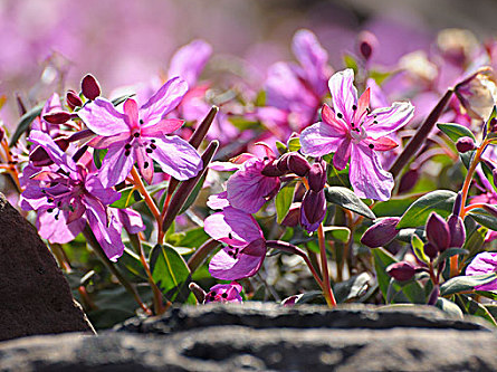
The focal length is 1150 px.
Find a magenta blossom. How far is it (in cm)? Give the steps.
Pixel: (356, 135)
Endpoints: (335, 74), (381, 200)
Span in pixels = √((381 − 335)² + (200 − 74)²) = 134 px
True span ≈ 4.6 cm
Distance = focal length × true span ÷ span in pixels = 1150 × 4.6 ÷ 134 = 39.5 cm
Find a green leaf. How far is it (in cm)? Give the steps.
Pixel: (171, 274)
Endpoints: (156, 245), (188, 303)
Span in pixels = √((188 − 156)² + (303 − 245)²) = 66 px
True span ≈ 2.3 cm
Distance = focal length × true span ÷ span in pixels = 1150 × 2.3 ÷ 66 = 40.1 cm
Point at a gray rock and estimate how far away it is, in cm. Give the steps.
Pixel: (298, 316)
Endpoints: (117, 326), (479, 320)
Span in pixels = √((479 − 117)² + (326 − 320)²) = 362 px
True span ≈ 10.3 cm
Distance = focal length × true span ÷ span in pixels = 1150 × 10.3 ÷ 362 = 32.7 cm
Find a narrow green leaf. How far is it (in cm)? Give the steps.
Pixel: (427, 208)
Endpoints: (397, 225), (455, 193)
Span in pixels = √((455 − 397)² + (225 − 193)²) = 66 px
True span ≈ 2.3 cm
Distance = focal length × true span ÷ span in pixels = 1150 × 2.3 ÷ 66 = 40.1 cm
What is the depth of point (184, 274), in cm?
40.8
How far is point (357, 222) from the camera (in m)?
0.43
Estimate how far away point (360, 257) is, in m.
0.48
